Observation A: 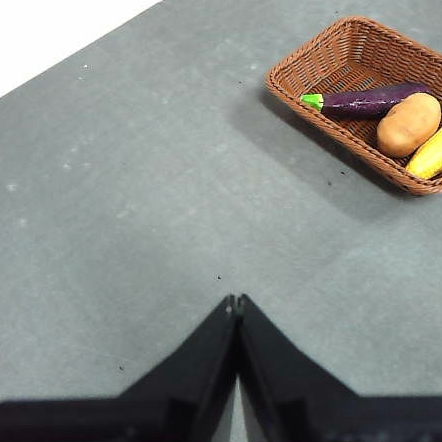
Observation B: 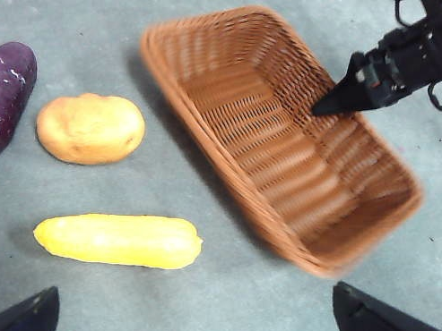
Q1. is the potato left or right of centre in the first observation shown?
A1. right

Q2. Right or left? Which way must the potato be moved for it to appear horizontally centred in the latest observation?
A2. right

